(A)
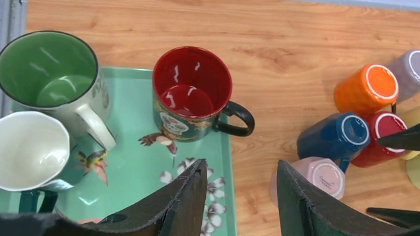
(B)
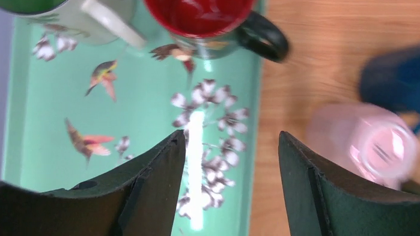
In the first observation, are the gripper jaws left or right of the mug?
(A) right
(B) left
A
